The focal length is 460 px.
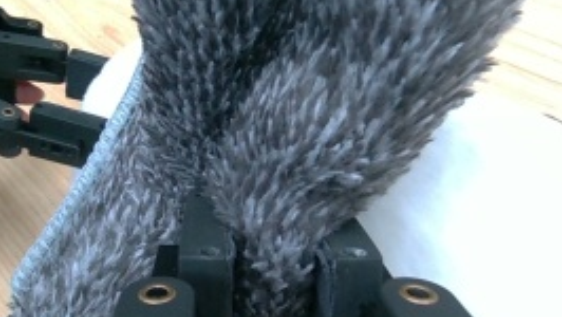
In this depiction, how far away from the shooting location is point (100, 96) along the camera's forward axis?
0.622 feet

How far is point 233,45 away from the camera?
0.273 ft

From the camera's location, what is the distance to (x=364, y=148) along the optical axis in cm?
8.1

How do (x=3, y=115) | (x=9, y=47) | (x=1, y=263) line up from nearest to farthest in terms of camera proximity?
(x=3, y=115) < (x=9, y=47) < (x=1, y=263)

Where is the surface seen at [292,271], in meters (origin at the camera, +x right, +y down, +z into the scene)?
(0.002, 0.020, 0.081)

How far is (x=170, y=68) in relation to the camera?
0.087 metres

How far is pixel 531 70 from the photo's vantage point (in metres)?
0.271

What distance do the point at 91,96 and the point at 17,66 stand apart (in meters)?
0.051

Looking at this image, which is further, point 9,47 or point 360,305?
point 9,47

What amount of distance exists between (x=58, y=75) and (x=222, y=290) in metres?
0.187

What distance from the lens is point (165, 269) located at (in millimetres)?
81

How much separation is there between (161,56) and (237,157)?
24 mm

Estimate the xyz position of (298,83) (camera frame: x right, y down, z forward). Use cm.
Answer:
(0.3, -1.3, 8.2)

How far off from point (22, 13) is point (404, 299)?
44.2 centimetres

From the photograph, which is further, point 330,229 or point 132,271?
point 132,271

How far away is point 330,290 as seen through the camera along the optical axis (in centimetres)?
7.6

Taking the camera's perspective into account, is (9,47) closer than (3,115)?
No

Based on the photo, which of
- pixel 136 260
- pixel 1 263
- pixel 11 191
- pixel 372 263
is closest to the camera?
pixel 372 263

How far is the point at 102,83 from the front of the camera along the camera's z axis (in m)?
0.192

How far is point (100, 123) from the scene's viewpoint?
17.6 cm

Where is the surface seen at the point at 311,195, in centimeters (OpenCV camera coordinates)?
(0.5, 0.7, 8.3)

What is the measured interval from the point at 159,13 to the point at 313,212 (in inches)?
1.76
